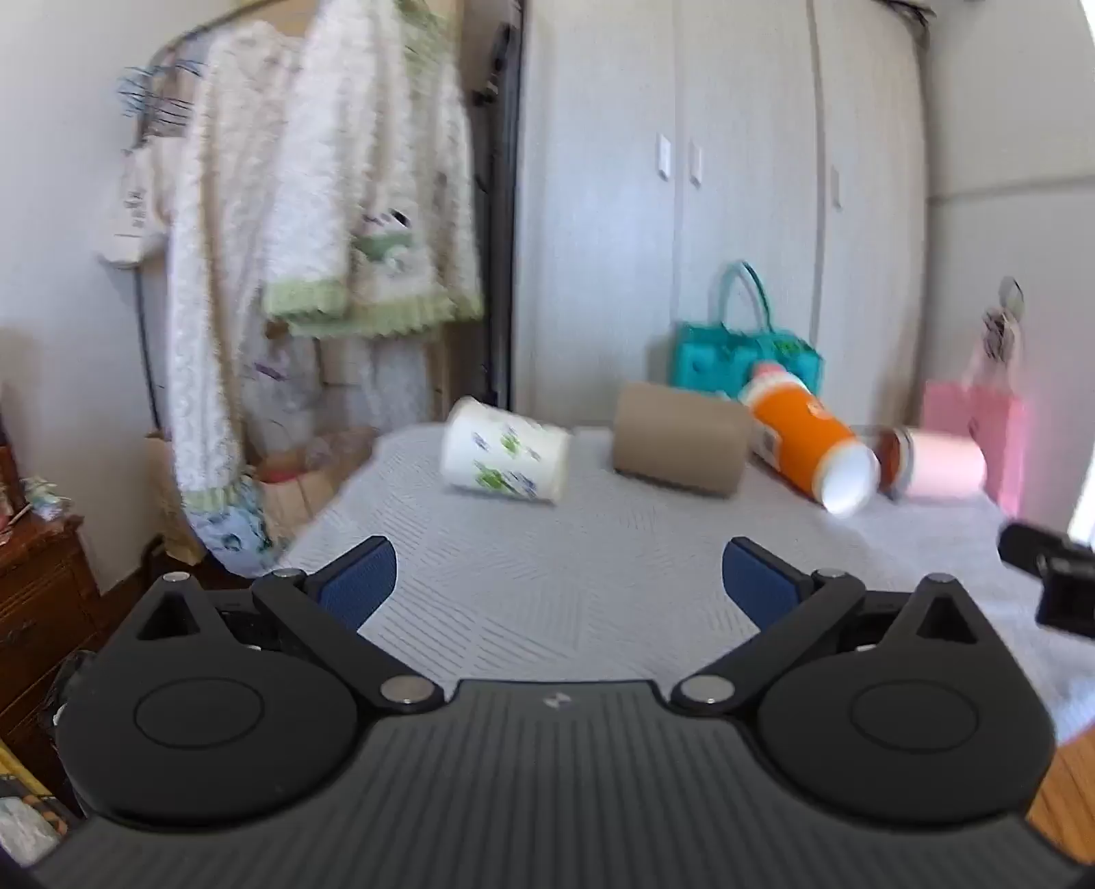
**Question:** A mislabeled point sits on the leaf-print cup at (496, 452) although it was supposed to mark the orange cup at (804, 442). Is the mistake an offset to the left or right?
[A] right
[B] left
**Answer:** B

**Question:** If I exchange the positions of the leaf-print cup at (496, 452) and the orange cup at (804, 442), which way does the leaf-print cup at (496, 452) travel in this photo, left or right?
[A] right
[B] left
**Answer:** A

